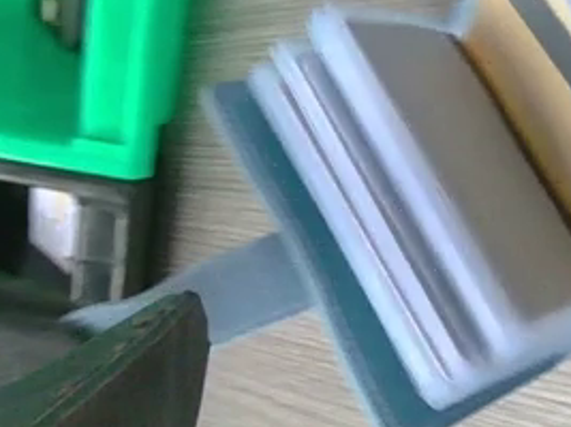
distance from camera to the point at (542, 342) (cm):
19.8
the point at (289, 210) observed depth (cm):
22.5
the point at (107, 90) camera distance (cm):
37.0
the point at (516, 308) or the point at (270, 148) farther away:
point at (270, 148)
